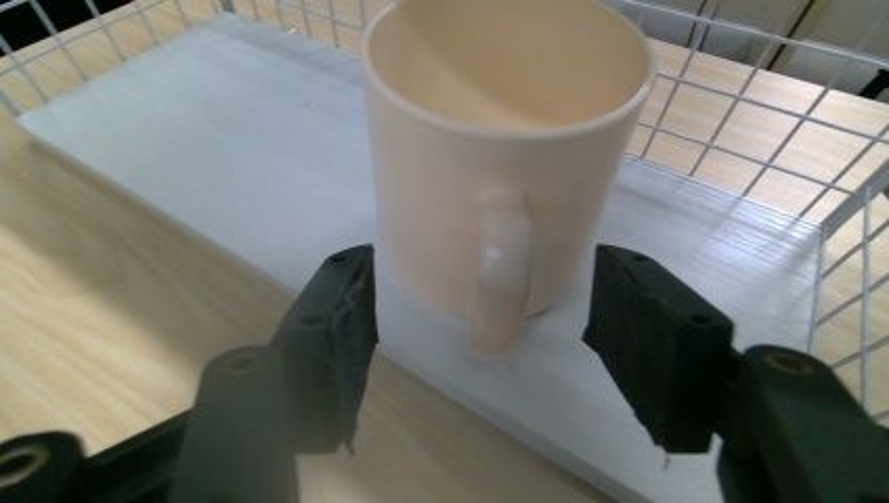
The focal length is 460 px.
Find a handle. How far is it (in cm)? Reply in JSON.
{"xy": [508, 229], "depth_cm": 10.9}
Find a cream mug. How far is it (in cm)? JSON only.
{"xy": [510, 80], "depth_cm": 17.0}
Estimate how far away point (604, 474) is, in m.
0.146
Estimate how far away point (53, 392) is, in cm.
17.3
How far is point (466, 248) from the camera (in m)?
0.137
